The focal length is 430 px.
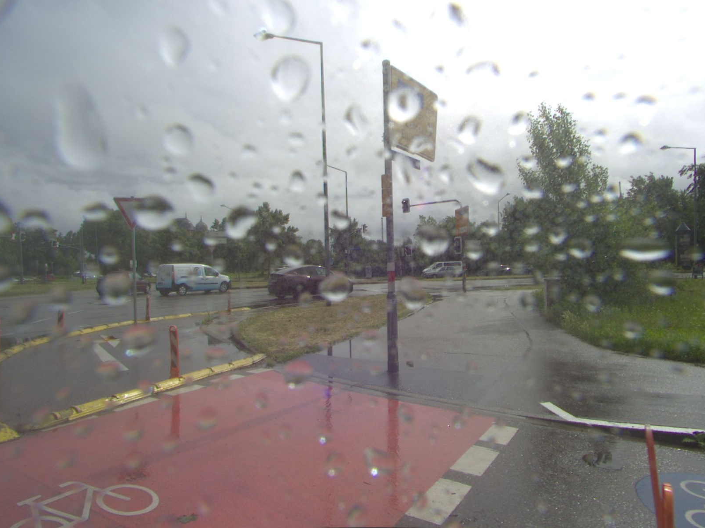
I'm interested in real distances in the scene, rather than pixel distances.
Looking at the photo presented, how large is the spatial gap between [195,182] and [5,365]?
528 cm

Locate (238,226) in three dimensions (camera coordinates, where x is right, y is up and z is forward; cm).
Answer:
(-1748, 558, 6762)

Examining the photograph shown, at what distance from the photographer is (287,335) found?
9.97m

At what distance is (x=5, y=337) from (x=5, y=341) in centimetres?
6

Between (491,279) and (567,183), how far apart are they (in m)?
26.8

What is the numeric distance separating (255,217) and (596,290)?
172 ft

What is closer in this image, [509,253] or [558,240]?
[558,240]

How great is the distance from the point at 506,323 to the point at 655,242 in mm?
5881

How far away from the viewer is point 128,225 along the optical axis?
10695 millimetres

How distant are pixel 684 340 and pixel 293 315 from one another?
9773mm

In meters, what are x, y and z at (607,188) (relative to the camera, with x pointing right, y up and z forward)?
(7.30, 2.06, 12.11)

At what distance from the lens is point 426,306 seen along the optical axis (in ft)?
55.6

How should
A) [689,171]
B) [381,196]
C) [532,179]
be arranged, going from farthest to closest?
[689,171]
[532,179]
[381,196]

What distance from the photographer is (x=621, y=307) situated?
11089 mm

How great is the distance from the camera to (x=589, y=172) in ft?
39.6

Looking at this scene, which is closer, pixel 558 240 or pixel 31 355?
pixel 31 355

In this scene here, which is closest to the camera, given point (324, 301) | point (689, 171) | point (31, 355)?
point (31, 355)

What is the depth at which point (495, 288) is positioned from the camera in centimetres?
2711

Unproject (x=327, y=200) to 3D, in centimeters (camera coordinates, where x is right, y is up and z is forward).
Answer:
(-94, 228, 1629)

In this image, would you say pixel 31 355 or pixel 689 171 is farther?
pixel 689 171

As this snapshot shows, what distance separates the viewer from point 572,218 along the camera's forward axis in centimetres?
1130

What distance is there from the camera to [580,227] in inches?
453

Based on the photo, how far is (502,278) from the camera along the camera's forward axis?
130 ft
